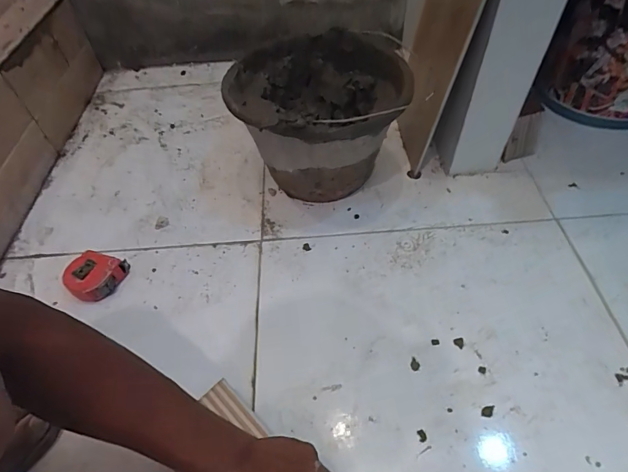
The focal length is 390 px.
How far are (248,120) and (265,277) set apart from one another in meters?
0.239

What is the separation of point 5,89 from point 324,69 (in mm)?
596

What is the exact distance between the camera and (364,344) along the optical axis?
534 millimetres

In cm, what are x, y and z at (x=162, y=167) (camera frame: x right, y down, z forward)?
(-30.8, -13.9, 78.4)

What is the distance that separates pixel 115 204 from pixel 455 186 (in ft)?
2.080

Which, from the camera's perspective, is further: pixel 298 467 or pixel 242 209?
pixel 242 209

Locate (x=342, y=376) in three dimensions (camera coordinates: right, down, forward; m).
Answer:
(0.038, 0.186, 0.509)

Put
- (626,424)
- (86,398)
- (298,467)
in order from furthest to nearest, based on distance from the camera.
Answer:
(626,424) → (298,467) → (86,398)

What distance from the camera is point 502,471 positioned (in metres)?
0.436

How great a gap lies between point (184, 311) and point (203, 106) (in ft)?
1.705

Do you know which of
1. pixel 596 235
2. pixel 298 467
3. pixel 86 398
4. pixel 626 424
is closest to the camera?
pixel 86 398

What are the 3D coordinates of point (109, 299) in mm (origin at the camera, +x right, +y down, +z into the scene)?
(-316, 97, 597)

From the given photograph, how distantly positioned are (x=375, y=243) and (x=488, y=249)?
0.180m

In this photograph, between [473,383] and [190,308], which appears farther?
[190,308]

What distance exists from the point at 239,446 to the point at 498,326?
0.377 meters

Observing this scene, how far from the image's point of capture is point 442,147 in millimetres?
742

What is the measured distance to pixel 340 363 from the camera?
519mm

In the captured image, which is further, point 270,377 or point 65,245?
point 65,245

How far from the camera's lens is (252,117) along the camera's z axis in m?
0.566

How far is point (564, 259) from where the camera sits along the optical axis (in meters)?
0.606

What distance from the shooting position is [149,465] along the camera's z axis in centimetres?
45.7

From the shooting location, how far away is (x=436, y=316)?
0.552 metres

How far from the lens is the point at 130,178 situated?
77.2 cm
